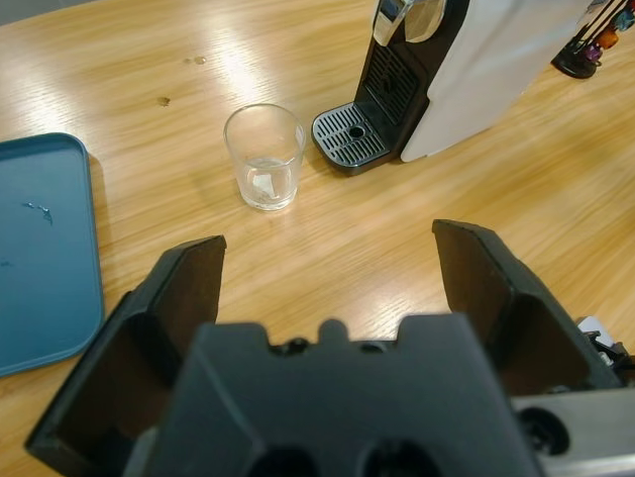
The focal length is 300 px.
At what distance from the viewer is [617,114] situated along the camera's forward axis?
50.8 centimetres

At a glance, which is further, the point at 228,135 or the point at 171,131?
the point at 171,131

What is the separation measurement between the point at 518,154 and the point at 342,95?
10.40 inches

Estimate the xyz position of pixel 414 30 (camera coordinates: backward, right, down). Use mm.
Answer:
(-249, 78, -166)

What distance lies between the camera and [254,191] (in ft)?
1.010

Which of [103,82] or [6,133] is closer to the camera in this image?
[6,133]

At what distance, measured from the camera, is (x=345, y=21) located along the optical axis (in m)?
0.488

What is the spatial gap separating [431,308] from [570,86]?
1.642ft

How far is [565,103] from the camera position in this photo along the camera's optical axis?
49.4 cm

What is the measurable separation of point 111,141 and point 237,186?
5.82 inches

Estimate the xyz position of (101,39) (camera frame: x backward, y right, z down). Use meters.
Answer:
(-0.404, -0.281, -0.257)

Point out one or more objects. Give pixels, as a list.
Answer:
- glass (263,158)

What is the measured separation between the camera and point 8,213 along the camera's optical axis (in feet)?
0.970

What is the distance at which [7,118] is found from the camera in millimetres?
339

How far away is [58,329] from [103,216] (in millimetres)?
114

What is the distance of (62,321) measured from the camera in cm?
26.5

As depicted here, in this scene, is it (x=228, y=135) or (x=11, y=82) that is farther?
(x=11, y=82)

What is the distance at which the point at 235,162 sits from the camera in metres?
0.280
